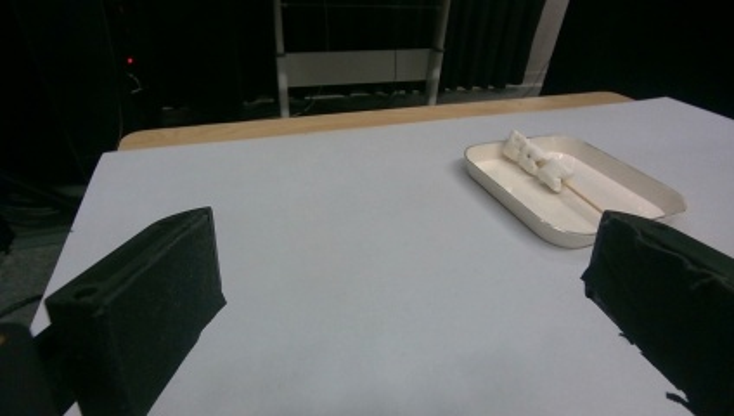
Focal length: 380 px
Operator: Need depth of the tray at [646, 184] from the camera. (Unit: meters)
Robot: 0.345 m
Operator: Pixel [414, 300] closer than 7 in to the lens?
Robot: No
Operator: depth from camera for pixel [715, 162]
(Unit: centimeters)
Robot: 42.1 cm
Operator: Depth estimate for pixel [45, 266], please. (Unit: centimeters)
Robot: 108.2 cm
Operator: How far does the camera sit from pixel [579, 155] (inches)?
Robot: 15.9 in
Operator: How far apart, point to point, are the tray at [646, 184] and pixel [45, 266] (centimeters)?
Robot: 141.4 cm
